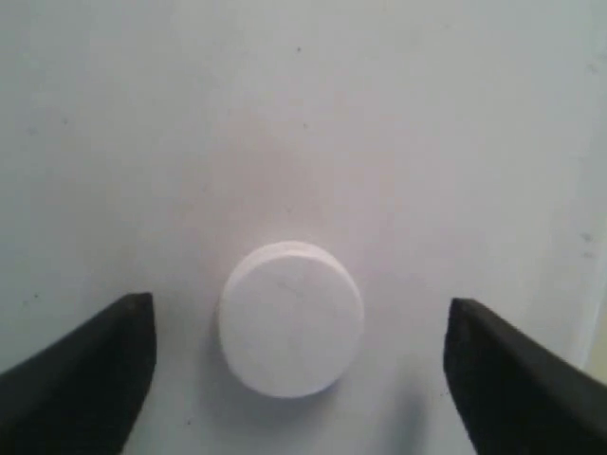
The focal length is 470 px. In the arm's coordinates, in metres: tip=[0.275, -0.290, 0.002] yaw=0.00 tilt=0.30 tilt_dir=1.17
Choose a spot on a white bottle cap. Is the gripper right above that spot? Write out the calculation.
White bottle cap: pixel (291, 321)
Going straight down, the gripper lands at: (306, 325)
Gap right in the image ≈ -0.004 m
Gap up in the image ≈ 0.001 m
Image right, in the arm's axes = (cos(yaw), sin(yaw)) = (cos(0.00), sin(0.00)) = (1.000, 0.000)
Image up, in the arm's axes = (-sin(yaw), cos(yaw)) = (0.000, 1.000)
Move = gap right × image right + gap up × image up = -0.004 × (1.000, 0.000) + 0.001 × (0.000, 1.000) = (-0.004, 0.001) m
Target = tip + move = (0.275, -0.290) + (-0.004, 0.001) = (0.271, -0.289) m
Length of the move = √((-0.004)² + 0.001²) = 0.004 m
Lined up (within 0.02 m)? 0.004 < 0.02, so yes
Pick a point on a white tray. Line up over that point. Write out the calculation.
White tray: pixel (285, 114)
Going straight down, the gripper lands at: (306, 325)
Gap right in the image ≈ -0.005 m
Gap up in the image ≈ 0.056 m
Image right, in the arm's axes = (cos(yaw), sin(yaw)) = (cos(0.00), sin(0.00)) = (1.000, 0.000)
Image up, in the arm's axes = (-sin(yaw), cos(yaw)) = (0.000, 1.000)
Move = gap right × image right + gap up × image up = -0.005 × (1.000, 0.000) + 0.056 × (0.000, 1.000) = (-0.005, 0.056) m
Target = tip + move = (0.275, -0.290) + (-0.005, 0.056) = (0.270, -0.234) m
Length of the move = √((-0.005)² + 0.056²) = 0.056 m
Lined up before the move (within 0.02 m)? 0.056 ≥ 0.02, so no
